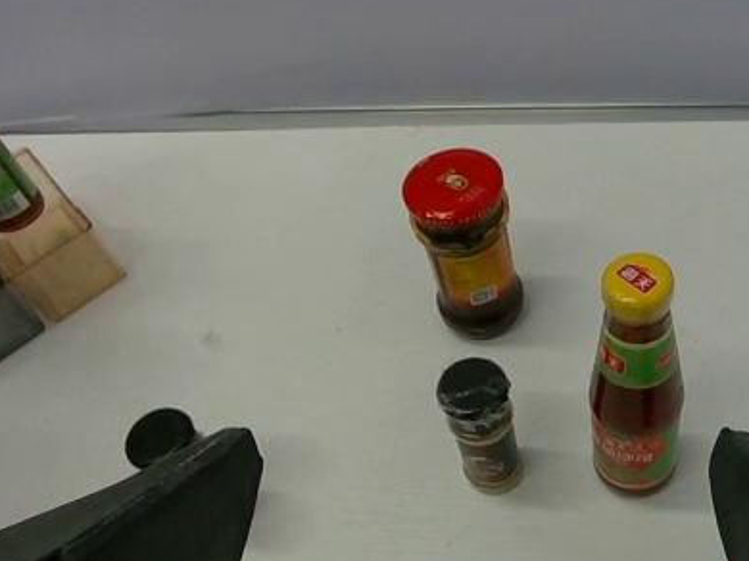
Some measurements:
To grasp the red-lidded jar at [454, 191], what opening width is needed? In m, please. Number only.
0.054
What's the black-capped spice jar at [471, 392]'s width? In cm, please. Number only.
3.5
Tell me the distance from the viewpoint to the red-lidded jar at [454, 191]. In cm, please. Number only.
47.2
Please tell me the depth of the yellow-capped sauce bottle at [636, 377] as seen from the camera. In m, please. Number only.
0.379
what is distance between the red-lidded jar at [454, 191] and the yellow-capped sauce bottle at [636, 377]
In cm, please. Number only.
17.3
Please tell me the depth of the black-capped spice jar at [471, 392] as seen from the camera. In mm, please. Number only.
420
